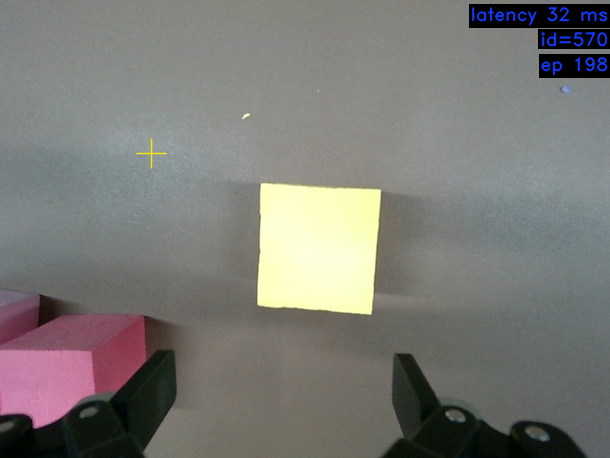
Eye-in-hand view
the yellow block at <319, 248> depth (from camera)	18.6 centimetres
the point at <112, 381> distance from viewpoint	22.3 centimetres
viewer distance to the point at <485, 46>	22.5 centimetres
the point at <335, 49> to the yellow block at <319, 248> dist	13.1 centimetres
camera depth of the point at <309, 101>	23.6 centimetres
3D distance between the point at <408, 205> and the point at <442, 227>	2.6 centimetres
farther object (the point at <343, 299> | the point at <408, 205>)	the point at <408, 205>
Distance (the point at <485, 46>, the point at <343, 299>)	17.7 centimetres
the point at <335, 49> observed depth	23.1 centimetres
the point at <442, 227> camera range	23.9 centimetres
